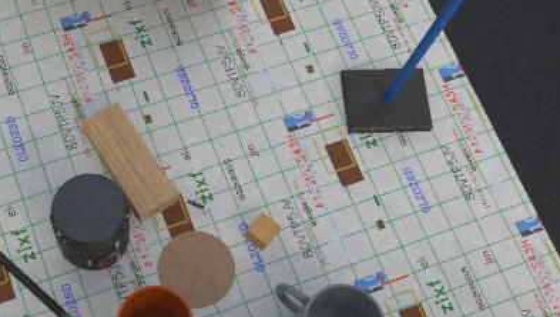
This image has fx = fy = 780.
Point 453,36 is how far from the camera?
About 1888 mm

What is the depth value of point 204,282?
About 896 mm

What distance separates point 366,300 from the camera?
About 852 mm

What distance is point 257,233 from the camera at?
About 904 mm

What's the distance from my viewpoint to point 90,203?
About 798 mm

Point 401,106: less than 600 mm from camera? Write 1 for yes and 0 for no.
0

